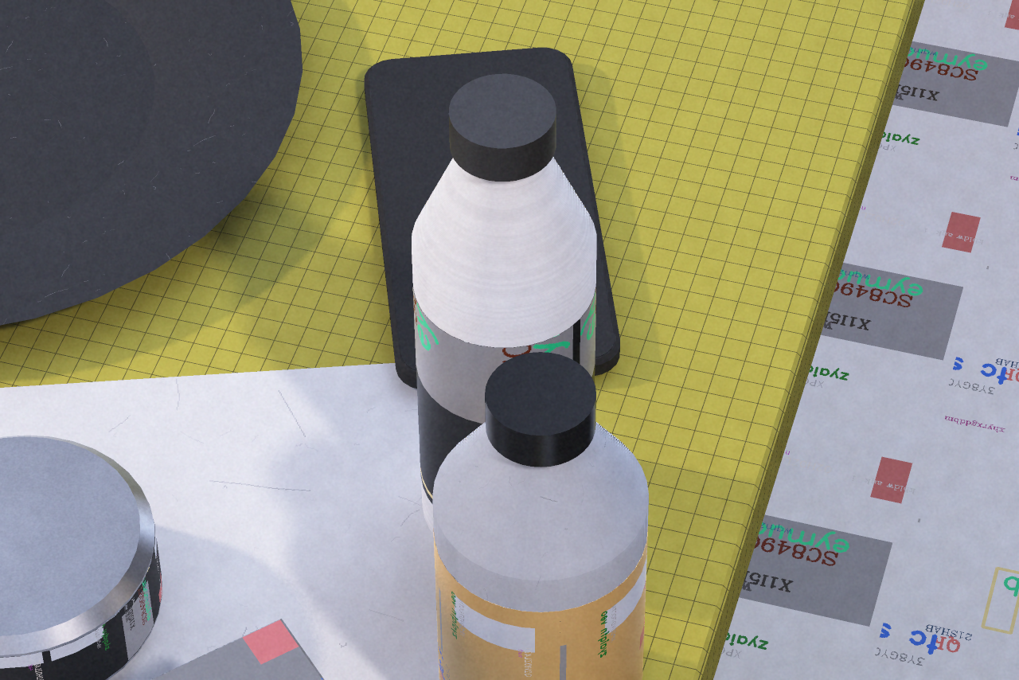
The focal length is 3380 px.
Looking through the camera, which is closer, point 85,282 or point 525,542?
point 525,542

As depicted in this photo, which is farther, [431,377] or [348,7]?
[348,7]

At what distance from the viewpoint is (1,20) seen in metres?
1.215

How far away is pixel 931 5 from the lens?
2.573 metres

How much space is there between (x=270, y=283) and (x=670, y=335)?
5.34 inches

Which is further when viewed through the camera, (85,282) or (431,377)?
(85,282)

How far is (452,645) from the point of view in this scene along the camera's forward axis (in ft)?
3.164

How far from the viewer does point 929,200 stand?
2433 mm

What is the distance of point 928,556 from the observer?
2.213 meters

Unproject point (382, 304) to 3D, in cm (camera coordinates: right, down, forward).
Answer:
(-4.2, -1.2, 112.5)

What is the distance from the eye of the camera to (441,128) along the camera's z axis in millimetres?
1168

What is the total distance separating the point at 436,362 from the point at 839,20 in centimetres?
29.3

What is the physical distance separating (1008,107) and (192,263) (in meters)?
1.448

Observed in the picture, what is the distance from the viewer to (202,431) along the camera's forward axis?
1087 mm

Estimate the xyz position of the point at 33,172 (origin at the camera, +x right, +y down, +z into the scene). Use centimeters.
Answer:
(-16.4, -5.8, 116.2)

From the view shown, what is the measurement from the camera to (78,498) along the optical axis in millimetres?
1023

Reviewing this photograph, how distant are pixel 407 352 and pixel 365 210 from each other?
0.076 m
